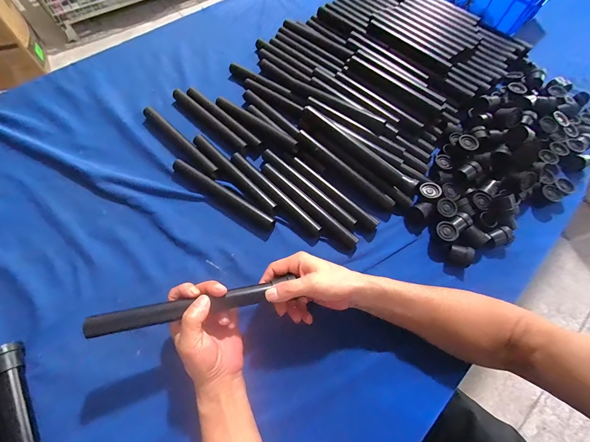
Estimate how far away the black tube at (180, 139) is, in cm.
52.1
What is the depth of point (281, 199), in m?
0.469
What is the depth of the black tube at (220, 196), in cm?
47.7
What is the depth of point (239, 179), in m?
0.484
